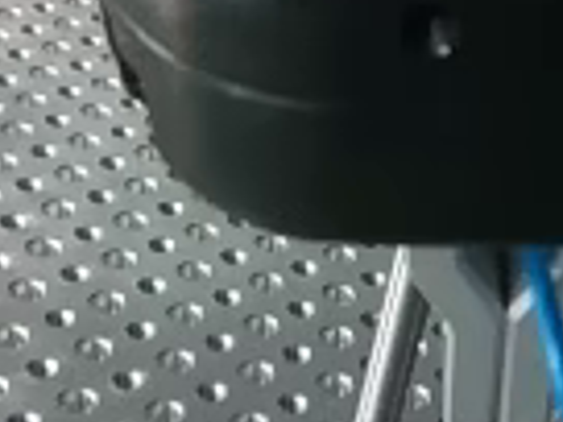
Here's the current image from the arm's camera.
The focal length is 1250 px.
> The surface at (192, 349): more than 100 millimetres from the lens or not?
yes
> The surface at (117, 138) nearer to the lens than the surface at (196, 353)?
no
> Seen from the camera, which is farther off, the surface at (10, 2) or the surface at (225, 295)?
the surface at (10, 2)
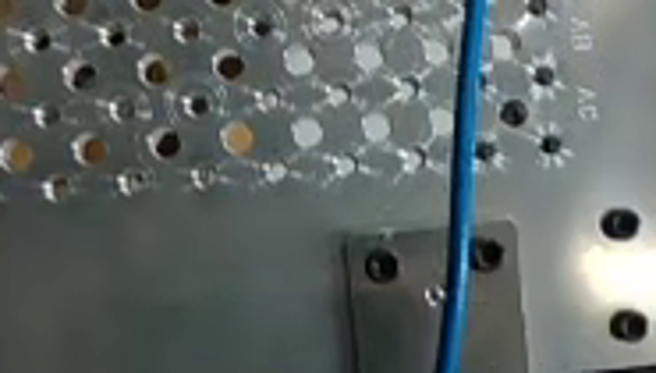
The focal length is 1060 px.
> The surface at (427, 197): more than 700 millimetres from the lens or not?
no
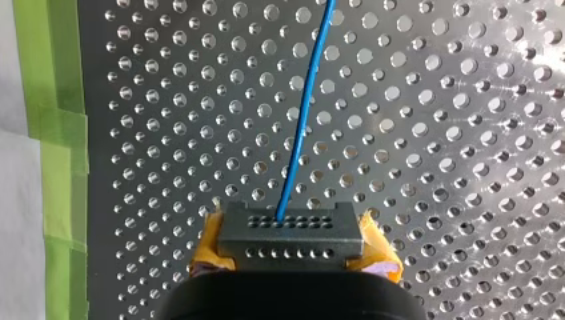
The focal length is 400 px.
> The perforated metal desk at pixel (433, 100): more than 100 millimetres from the lens or not?
yes
